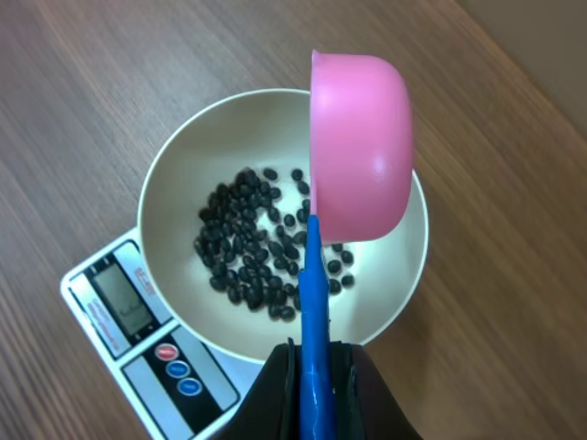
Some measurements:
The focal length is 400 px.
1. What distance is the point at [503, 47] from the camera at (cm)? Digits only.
41
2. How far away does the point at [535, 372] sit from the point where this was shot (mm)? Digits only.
314
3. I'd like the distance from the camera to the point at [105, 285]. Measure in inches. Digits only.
12
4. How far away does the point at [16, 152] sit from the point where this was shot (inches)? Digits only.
13
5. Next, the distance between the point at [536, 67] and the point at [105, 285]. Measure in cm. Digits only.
45
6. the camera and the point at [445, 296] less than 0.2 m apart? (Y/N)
N.
